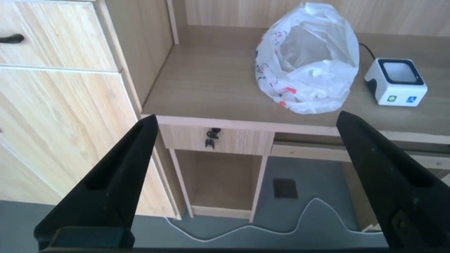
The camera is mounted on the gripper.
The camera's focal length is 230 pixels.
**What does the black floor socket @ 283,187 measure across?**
~0.111 m.

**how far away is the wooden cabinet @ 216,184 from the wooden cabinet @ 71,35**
~0.803 m.

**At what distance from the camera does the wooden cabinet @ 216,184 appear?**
~1.060 m.

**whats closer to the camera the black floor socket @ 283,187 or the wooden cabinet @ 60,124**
The wooden cabinet.

